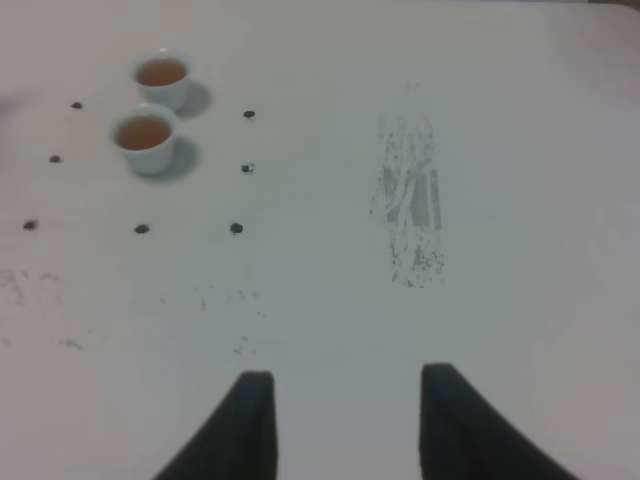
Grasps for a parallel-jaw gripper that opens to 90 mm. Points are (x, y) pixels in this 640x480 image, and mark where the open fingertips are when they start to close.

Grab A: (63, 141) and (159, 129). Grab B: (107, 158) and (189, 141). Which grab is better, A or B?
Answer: B

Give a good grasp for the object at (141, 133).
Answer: [[102, 165], [196, 142]]

